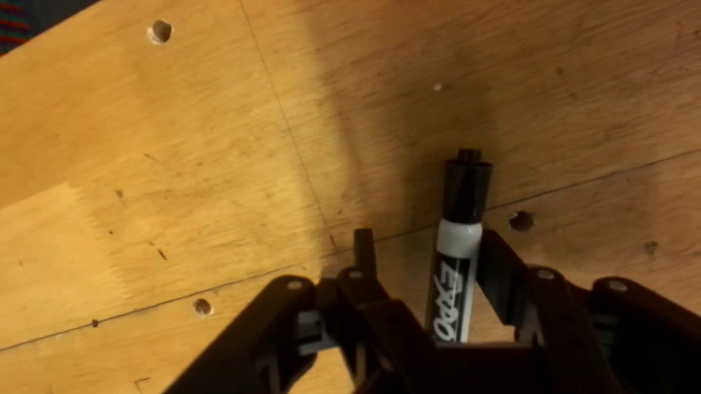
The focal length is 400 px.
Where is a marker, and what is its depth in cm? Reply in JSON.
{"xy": [468, 171], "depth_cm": 14.9}
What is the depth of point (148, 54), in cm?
18.1
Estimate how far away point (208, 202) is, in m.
0.193
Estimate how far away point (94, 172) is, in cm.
20.2
